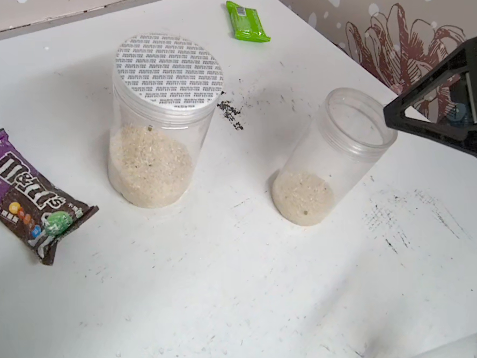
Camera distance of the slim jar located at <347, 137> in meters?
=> 0.283
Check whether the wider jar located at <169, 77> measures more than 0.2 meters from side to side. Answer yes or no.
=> No
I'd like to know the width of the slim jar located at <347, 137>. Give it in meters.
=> 0.059
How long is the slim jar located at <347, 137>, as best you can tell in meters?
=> 0.131
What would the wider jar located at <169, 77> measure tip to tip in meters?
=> 0.141
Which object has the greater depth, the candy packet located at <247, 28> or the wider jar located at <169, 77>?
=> candy packet
